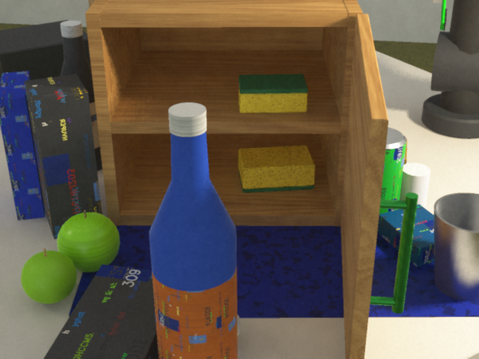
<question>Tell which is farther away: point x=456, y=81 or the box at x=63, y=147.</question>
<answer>point x=456, y=81</answer>
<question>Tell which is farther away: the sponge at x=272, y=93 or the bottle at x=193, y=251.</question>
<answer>the sponge</answer>
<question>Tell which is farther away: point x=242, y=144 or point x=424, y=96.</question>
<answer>point x=424, y=96</answer>
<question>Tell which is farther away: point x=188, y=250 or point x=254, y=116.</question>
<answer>point x=254, y=116</answer>
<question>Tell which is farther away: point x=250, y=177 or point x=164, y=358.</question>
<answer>point x=250, y=177</answer>
